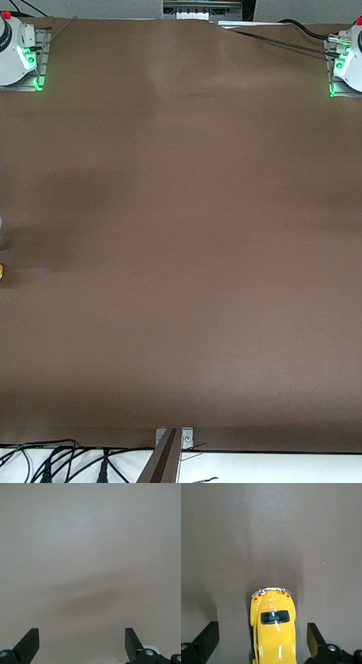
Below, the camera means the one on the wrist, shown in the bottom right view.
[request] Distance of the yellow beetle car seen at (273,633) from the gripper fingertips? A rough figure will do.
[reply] 3 centimetres
